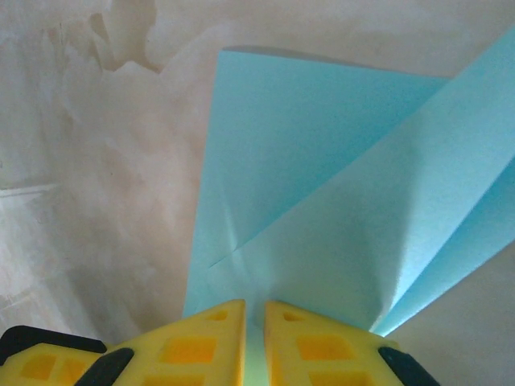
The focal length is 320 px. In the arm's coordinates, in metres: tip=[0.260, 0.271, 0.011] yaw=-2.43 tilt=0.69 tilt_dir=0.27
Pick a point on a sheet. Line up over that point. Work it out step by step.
Sheet: at (322, 185)
Spot straight below the gripper: (261, 314)
Offset right in the picture ≈ 0.018 m
Offset up in the picture ≈ 0.040 m
Picture right, in the arm's axes = (cos(yaw), sin(yaw)) = (cos(-2.43), sin(-2.43)) = (-0.757, -0.653)
Picture up, in the arm's axes = (-sin(yaw), cos(yaw)) = (0.653, -0.757)
Move = offset right × picture right + offset up × picture up = 0.018 × (-0.757, -0.653) + 0.040 × (0.653, -0.757) = (0.012, -0.042) m
New position = tip + move = (0.260, 0.271) + (0.012, -0.042) = (0.272, 0.229) m
Length of the move = √(0.012² + (-0.042)²) = 0.044 m
Lined up already (within 0.02 m)? 0.044 ≥ 0.02, so no
